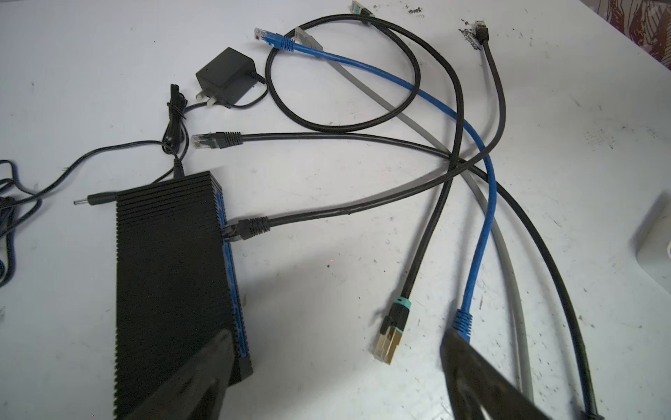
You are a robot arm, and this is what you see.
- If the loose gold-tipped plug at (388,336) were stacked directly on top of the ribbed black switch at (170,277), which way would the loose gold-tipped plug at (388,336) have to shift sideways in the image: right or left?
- Left
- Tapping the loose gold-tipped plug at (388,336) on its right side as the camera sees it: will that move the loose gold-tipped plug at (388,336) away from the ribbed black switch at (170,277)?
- No
